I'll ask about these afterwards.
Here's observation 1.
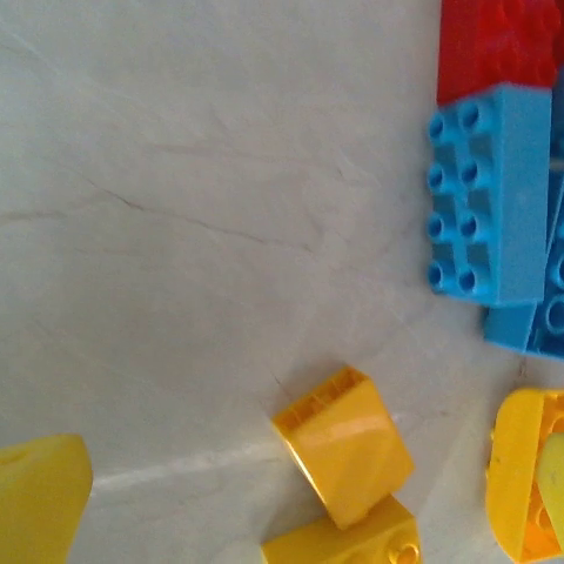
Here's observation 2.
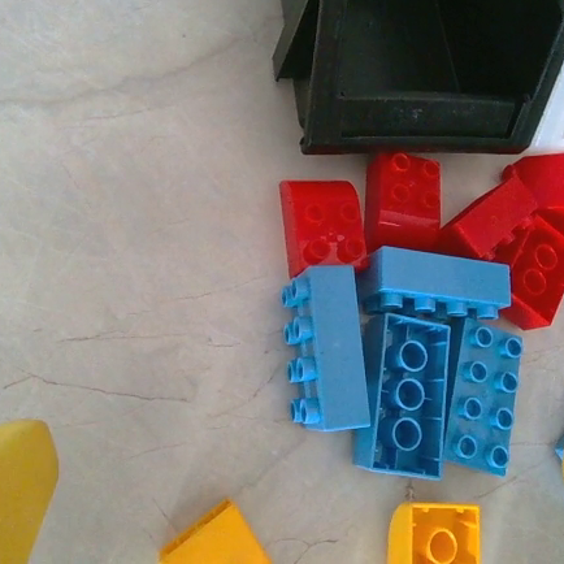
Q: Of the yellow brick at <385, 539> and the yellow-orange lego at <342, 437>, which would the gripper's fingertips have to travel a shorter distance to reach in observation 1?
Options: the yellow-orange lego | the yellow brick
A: the yellow-orange lego
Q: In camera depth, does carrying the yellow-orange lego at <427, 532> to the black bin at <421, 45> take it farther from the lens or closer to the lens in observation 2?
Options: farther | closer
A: farther
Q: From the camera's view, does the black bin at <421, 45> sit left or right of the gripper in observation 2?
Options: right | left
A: right
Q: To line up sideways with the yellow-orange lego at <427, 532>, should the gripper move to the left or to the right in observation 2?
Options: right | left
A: right
